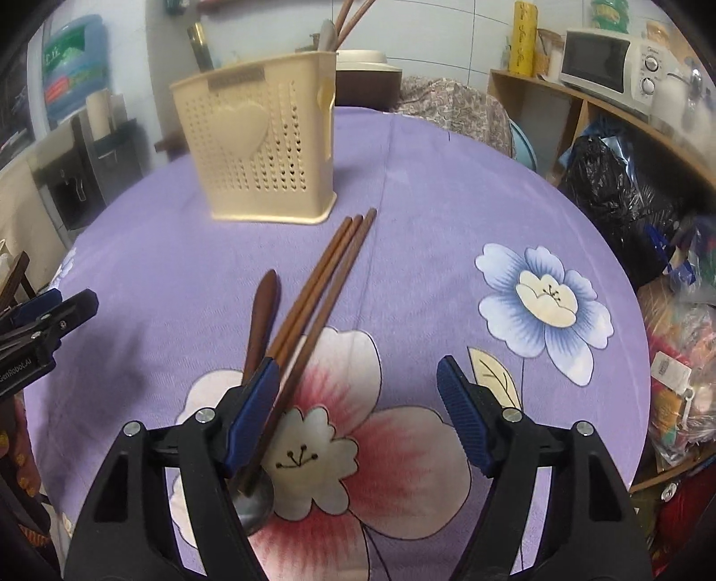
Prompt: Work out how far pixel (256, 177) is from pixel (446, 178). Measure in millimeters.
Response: 225 mm

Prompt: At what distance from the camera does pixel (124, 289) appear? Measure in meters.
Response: 0.192 m

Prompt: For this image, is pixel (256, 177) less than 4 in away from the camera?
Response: No

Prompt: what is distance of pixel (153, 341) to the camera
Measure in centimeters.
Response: 15.9 cm

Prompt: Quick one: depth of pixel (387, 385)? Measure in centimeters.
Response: 14.6 cm

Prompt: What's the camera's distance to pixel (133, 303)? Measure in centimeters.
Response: 18.2 cm

